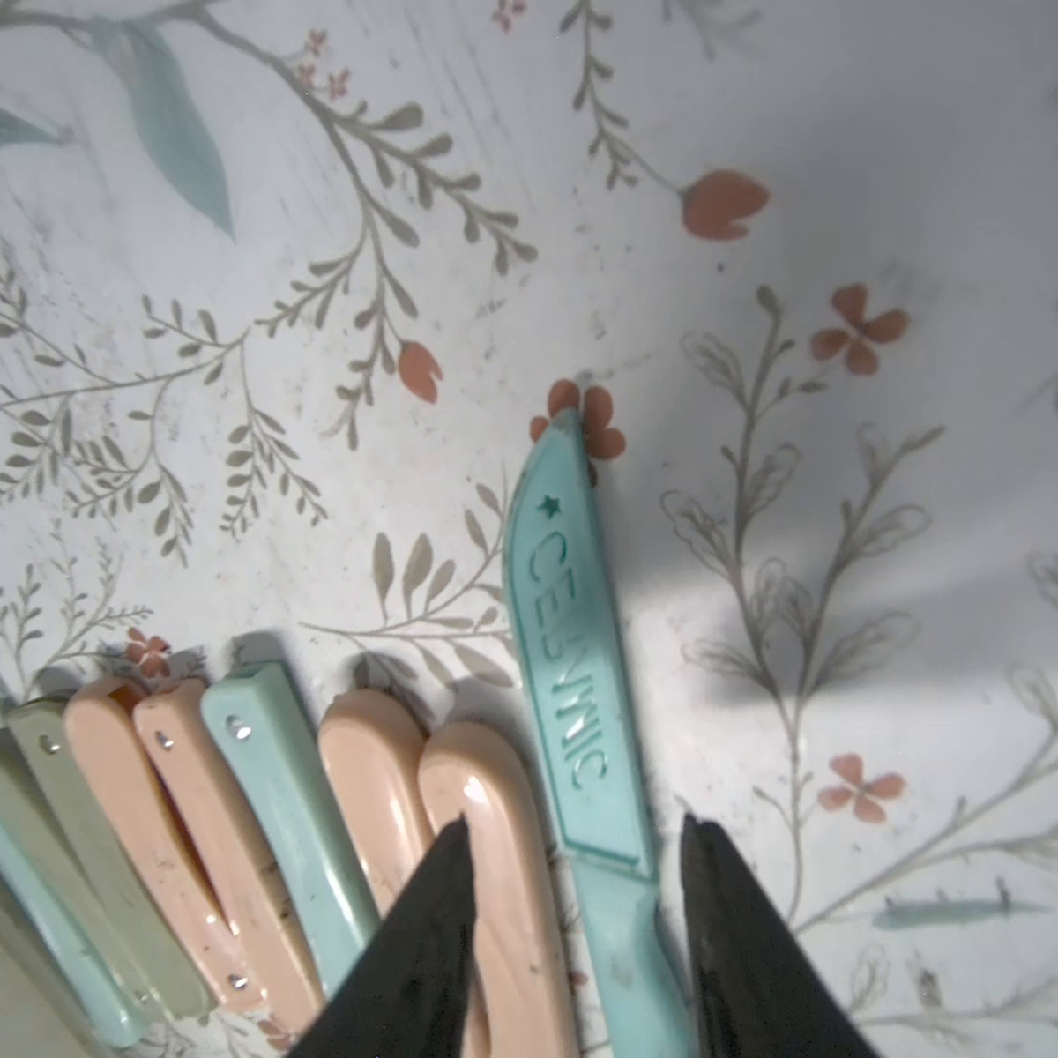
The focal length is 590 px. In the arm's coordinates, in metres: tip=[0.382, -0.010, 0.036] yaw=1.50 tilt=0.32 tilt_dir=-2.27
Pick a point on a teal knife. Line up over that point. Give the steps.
Teal knife: at (573, 660)
Going straight down, the gripper lands at: (620, 768)
Error right in the picture ≈ -0.009 m
Error up in the picture ≈ 0.020 m
Picture right, in the arm's axes = (cos(yaw), sin(yaw)) = (cos(1.50), sin(1.50)) = (0.071, 0.997)
Picture up, in the arm's axes = (-sin(yaw), cos(yaw)) = (-0.997, 0.071)
Move = error right × picture right + error up × picture up = -0.009 × (0.071, 0.997) + 0.020 × (-0.997, 0.071) = (-0.021, -0.008) m
New position = tip + move = (0.382, -0.010) + (-0.021, -0.008) = (0.361, -0.018) m
Distance to move = √((-0.021)² + (-0.008)²) = 0.022 m
Lined up before moving (within 0.02 m)? 0.022 ≥ 0.02, so no
